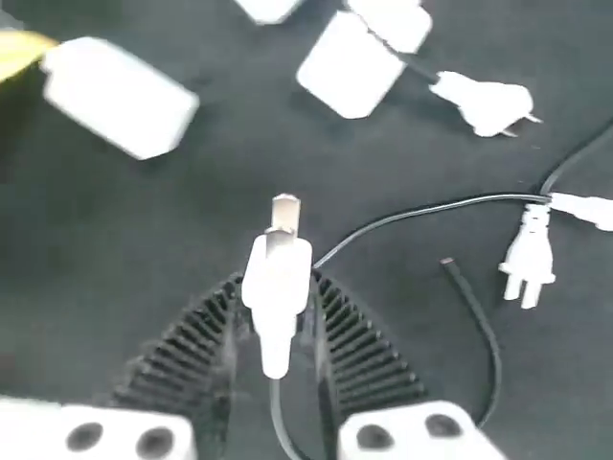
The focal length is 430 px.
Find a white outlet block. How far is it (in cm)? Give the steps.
Position in the image: (121, 95)
Edges: (92, 131), (137, 56)
Apparent span = √((137 − 92)² + (131 − 56)²) = 87 px
Actual span ≈ 3.9 cm
Depth = focal length × actual span / apparent span = 430 × 3.9 / 87 = 19.3 cm
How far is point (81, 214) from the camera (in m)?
0.22
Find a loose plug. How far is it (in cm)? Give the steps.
Position in the image: (484, 103)
Edges: (479, 135), (490, 81)
Apparent span = √((490 − 479)² + (135 − 81)²) = 55 px
Actual span ≈ 2.5 cm
Depth = focal length × actual span / apparent span = 430 × 2.5 / 55 = 19.5 cm
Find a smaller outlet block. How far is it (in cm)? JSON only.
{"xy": [349, 64], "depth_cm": 18.1}
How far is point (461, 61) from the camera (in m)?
0.20
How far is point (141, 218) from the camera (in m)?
0.22
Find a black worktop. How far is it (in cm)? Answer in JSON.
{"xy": [171, 220], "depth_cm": 22.4}
